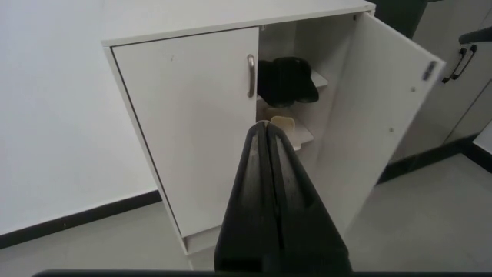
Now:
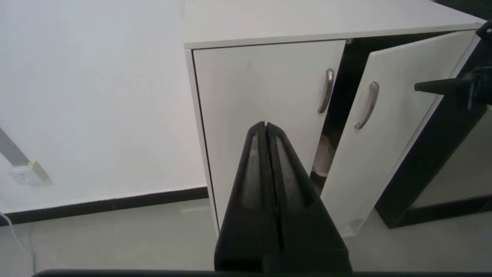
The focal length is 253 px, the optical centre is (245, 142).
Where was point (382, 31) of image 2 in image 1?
[290, 18]
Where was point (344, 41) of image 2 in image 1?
[257, 28]
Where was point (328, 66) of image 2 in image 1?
[248, 52]
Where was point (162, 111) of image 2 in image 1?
[103, 117]
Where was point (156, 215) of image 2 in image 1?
[114, 225]
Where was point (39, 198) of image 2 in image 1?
out of view
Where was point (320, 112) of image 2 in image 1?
[249, 96]
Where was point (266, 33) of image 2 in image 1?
[183, 26]
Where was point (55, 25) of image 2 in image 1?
out of view
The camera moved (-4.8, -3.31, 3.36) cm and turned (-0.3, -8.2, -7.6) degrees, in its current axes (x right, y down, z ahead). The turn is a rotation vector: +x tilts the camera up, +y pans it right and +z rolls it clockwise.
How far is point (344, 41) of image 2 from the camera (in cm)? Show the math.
Same point in image 1: (257, 28)
Lens distortion: small
Corrected for the turn = (257, 28) rotated by (0.3, 8.2, 7.6) degrees = (309, 29)
Disparity in x = 309 - 344 = -35 px
Pixels from centre = 309 - 245 = 64 px
Depth = (focal length × move right - pixels from centre × move ahead) / disparity = (253 × (-4.8) - 64 × 3.36) / (-35) = (-1214.4 - 215.04) / (-35) = -1429.44 / (-35) = 40.8 cm
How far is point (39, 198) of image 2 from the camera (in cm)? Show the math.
Same point in image 1: out of view, so can't triangulate
Depth ≈ 92.8 cm
